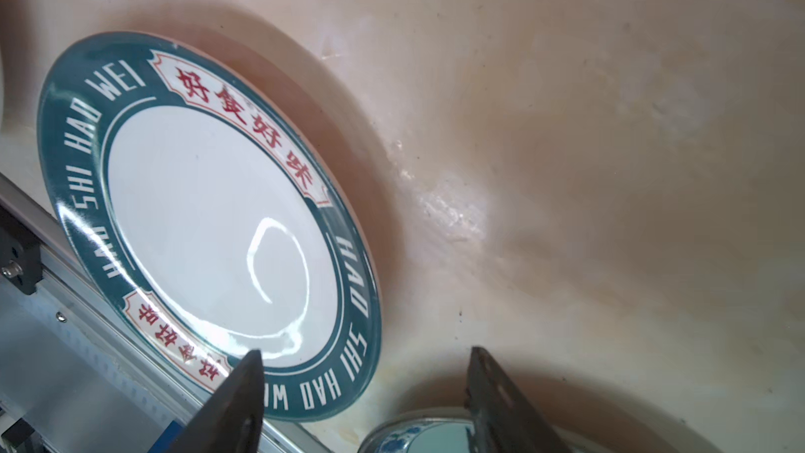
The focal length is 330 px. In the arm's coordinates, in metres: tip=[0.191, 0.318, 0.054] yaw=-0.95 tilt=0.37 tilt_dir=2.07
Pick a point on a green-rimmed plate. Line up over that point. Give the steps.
Green-rimmed plate: at (202, 209)
Going straight down, the gripper lands at: (401, 278)
Error right in the image ~ -0.092 m
Error up in the image ~ 0.012 m
Image right, in the arm's axes = (cos(yaw), sin(yaw)) = (cos(-0.95), sin(-0.95)) = (0.582, -0.813)
Image up, in the arm's axes = (-sin(yaw), cos(yaw)) = (0.813, 0.582)
Move = error right * image right + error up * image up = -0.092 * (0.582, -0.813) + 0.012 * (0.813, 0.582) = (-0.044, 0.082) m
Target = tip + move = (0.191, 0.318) + (-0.044, 0.082) = (0.147, 0.400) m
Length of the move = sqrt((-0.044)**2 + 0.082**2) = 0.093 m
Lined up to begin with (within 0.02 m)? 0.093 >= 0.02, so no
